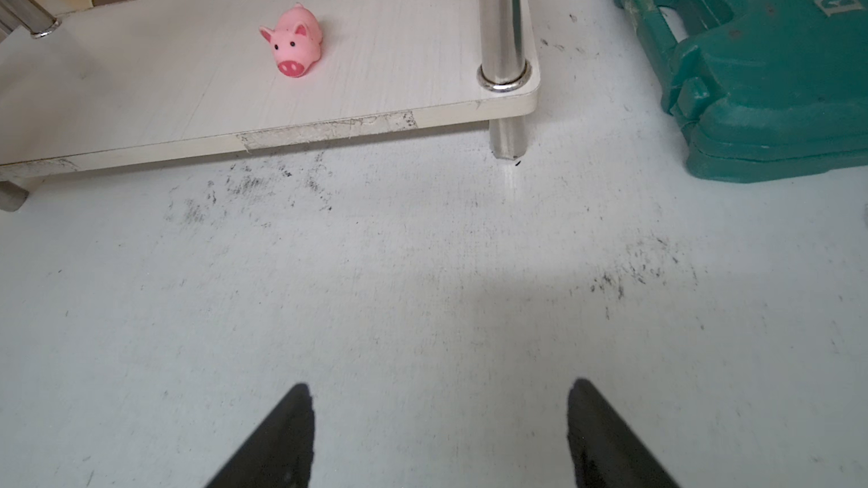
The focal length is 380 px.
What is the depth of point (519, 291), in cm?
22.7
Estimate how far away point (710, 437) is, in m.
0.172
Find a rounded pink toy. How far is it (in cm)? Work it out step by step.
Position in the image: (295, 39)
Endpoints: (273, 52), (320, 29)
Apparent span = sqrt((320 - 273)^2 + (52 - 29)^2) = 52 px
Actual span ≈ 3.6 cm
Depth = focal length * actual span / apparent span = 380 * 3.6 / 52 = 26.3 cm
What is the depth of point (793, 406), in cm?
17.1
